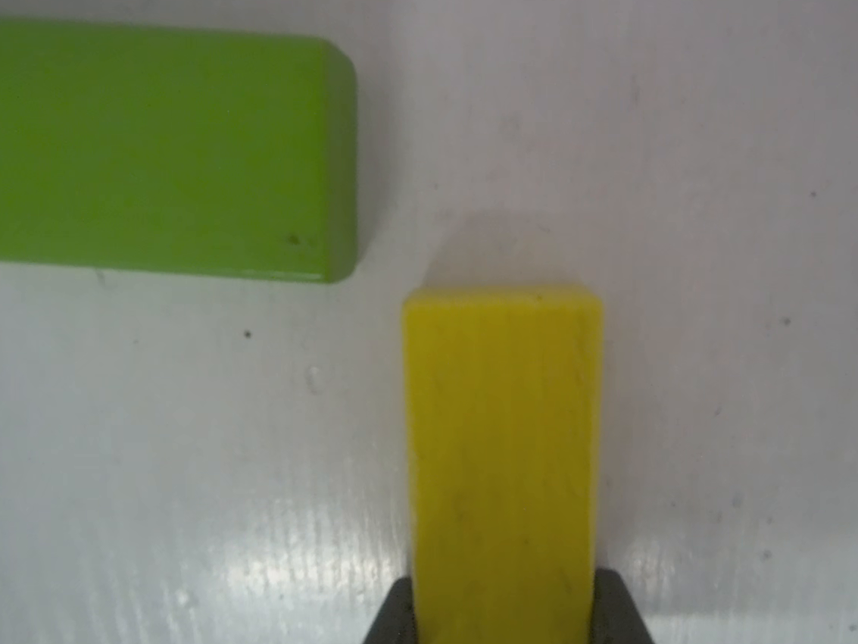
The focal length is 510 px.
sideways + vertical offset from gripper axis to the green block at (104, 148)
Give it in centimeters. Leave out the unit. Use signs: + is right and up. (-5.1, 7.6)
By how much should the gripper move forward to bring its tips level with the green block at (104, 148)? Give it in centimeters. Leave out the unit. 0.6
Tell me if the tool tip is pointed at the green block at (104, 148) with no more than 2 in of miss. no
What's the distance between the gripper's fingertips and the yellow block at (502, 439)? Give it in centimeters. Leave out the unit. 3.8
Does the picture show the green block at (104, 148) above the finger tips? yes
